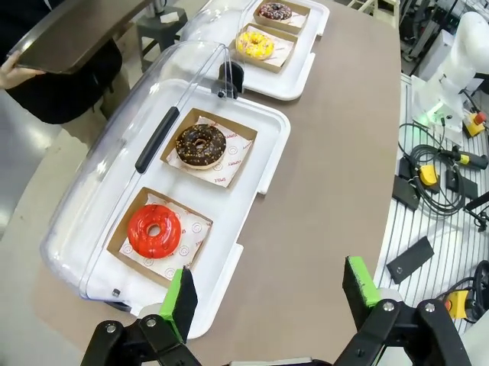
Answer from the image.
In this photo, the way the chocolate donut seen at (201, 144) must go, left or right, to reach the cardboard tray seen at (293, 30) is right.
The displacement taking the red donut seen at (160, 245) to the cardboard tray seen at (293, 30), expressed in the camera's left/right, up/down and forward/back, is 0.267 meters right, 0.518 meters up and 0.236 meters forward.
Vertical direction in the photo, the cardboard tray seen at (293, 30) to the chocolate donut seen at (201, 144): down.
